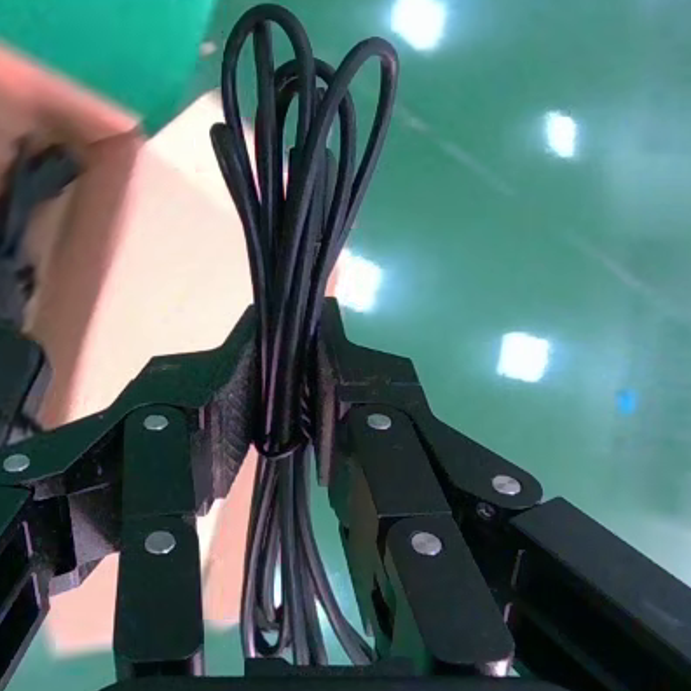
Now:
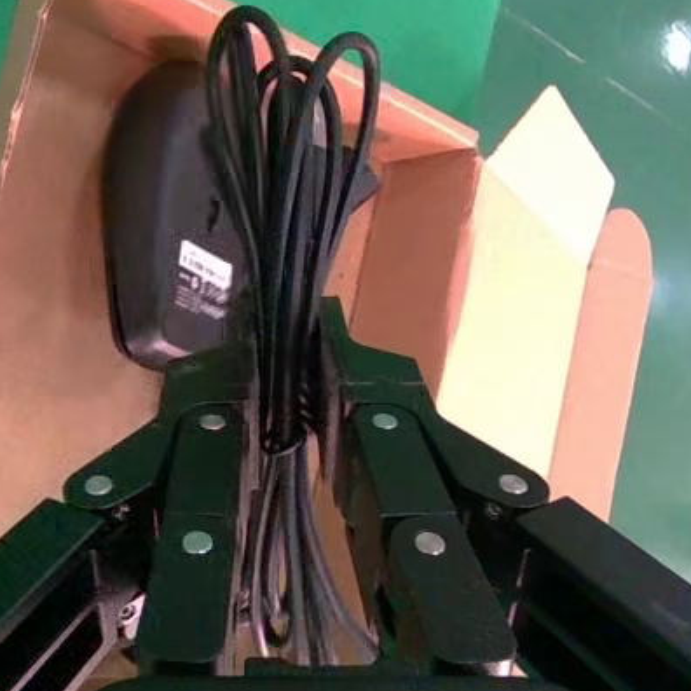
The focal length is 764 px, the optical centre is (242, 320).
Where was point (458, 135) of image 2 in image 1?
[126, 119]
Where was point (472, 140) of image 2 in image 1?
[134, 123]
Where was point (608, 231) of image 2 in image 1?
hidden
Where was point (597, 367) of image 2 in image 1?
hidden
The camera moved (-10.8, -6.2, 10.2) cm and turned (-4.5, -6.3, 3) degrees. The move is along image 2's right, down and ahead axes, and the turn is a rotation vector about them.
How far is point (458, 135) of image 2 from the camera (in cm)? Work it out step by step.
Same point in image 1: (126, 119)
Lens distortion: small
With the camera's turn undone = (126, 119) rotated by (4.5, 6.3, -3) degrees = (197, 60)
Disparity in x = 197 - 458 = -261 px
Pixels from centre = 197 - 242 = -45 px
Depth = (focal length * move right - pixels from centre * move ahead) / disparity = (764 * (-10.8) - (-45) * 10.2) / (-261) = (-8251.2 - (-459)) / (-261) = -7792.2 / (-261) = 29.9 cm
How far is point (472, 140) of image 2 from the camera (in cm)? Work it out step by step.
Same point in image 1: (134, 123)
Lens distortion: small
With the camera's turn undone = (134, 123) rotated by (4.5, 6.3, -3) degrees = (205, 64)
Disparity in x = 205 - 472 = -267 px
Pixels from centre = 205 - 242 = -37 px
Depth = (focal length * move right - pixels from centre * move ahead) / disparity = (764 * (-10.8) - (-37) * 10.2) / (-267) = (-8251.2 - (-377.4)) / (-267) = -7873.8 / (-267) = 29.5 cm
